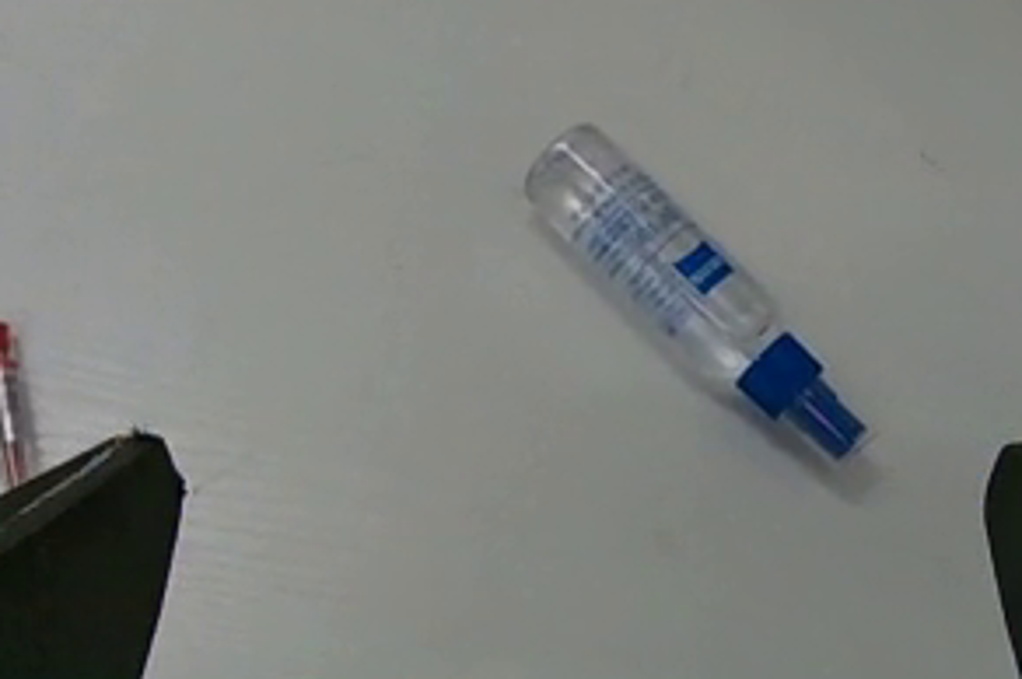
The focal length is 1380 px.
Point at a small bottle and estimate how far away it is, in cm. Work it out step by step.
Location: (621, 222)
Edges: (546, 149), (851, 454)
Apparent size = √((851 − 546)² + (454 − 149)²) = 431 px
Real size ≈ 12.8 cm
Depth = focal length × real size ÷ apparent size = 1380 × 12.8 ÷ 431 = 41.0 cm
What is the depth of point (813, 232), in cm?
45.5
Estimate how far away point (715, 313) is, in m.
0.405
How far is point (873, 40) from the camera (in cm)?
49.7
